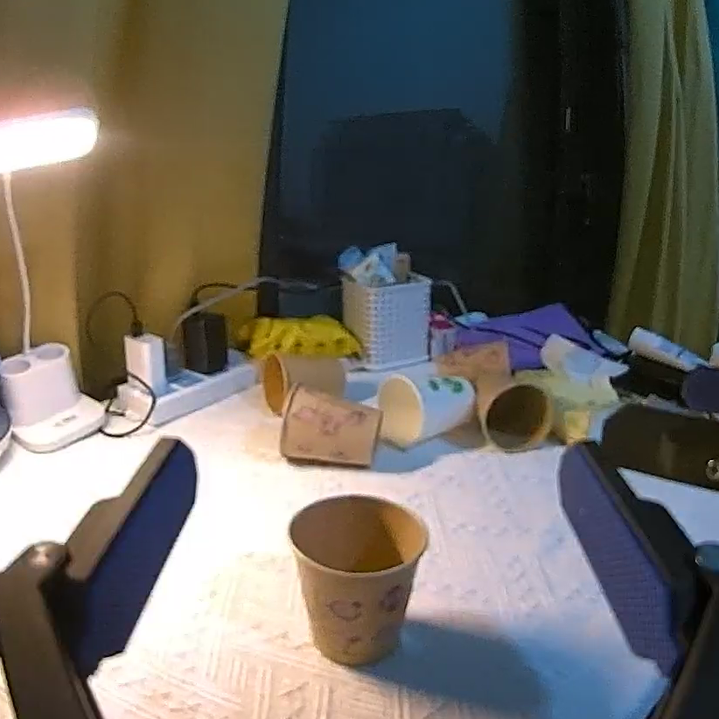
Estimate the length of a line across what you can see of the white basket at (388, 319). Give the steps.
Actual span ≈ 11.4 cm
Opposite edges: (345, 323), (429, 320)
Apparent span = √((429 - 345)² + (323 - 320)²) = 84 px
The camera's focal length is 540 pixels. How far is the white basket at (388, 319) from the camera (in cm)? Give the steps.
Distance = focal length × actual span / apparent span = 540 × 11.4 / 84 = 73.3 cm
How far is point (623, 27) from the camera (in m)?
1.08
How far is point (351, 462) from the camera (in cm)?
46.7
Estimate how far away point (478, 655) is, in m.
0.26
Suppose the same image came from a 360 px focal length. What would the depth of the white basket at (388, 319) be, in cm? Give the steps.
Distance = focal length × actual span / apparent span = 360 × 11.4 / 84 = 48.9 cm
